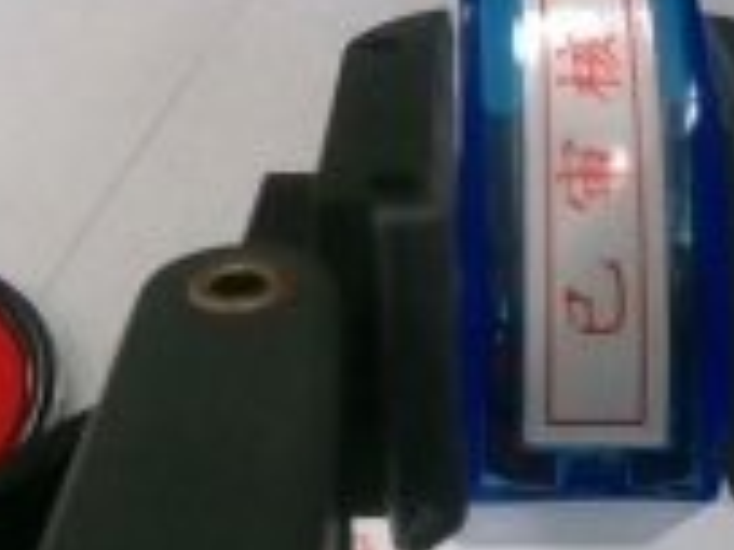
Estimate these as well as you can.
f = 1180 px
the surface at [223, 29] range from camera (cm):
32.6
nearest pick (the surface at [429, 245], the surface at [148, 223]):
surface at [429, 245]
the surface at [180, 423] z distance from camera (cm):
6.8
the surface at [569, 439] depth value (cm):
9.8
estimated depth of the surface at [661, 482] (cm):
9.8
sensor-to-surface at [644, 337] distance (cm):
9.7
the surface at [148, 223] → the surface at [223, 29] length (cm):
7.0
